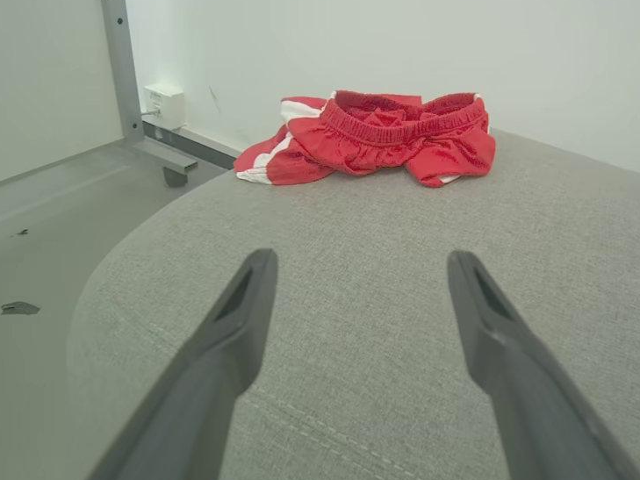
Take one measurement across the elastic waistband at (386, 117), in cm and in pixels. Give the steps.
Real span ~ 16.0 cm
Edges: (319, 117), (484, 119)
Span in pixels = sqrt((484 - 319)**2 + (119 - 117)**2) = 165 px
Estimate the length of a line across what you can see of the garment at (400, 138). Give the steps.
Real span ~ 21.5 cm
Edges: (273, 137), (494, 140)
Span in pixels = sqrt((494 - 273)**2 + (140 - 137)**2) = 221 px
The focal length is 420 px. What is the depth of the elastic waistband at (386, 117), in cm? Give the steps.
Distance from the camera = focal length * real span / span in pixels = 420 * 16.0 / 165 = 40.7 cm
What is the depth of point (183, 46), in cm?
96.3
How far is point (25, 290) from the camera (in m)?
0.663
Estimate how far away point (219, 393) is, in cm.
7.4
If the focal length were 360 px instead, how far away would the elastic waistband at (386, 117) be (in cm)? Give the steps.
Distance from the camera = focal length * real span / span in pixels = 360 * 16.0 / 165 = 34.9 cm
